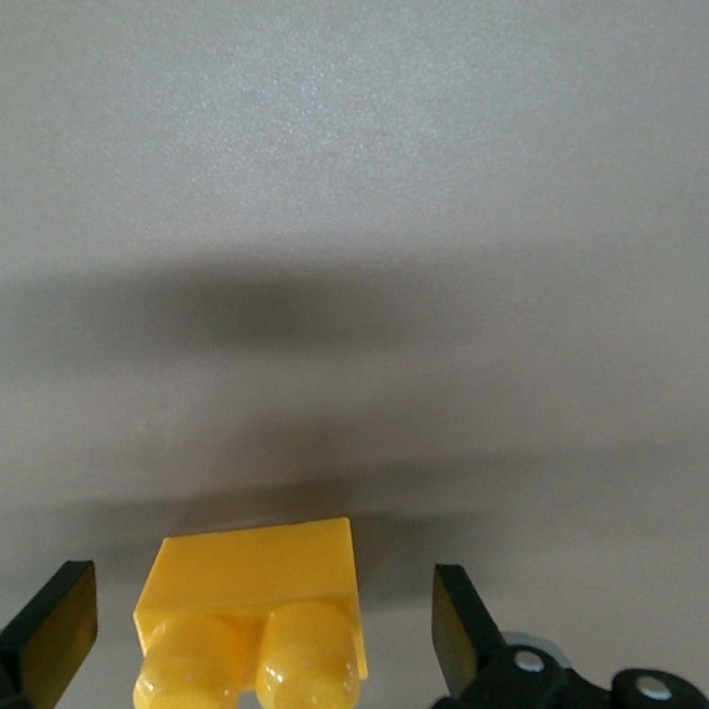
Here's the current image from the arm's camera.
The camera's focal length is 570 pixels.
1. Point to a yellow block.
[254, 618]
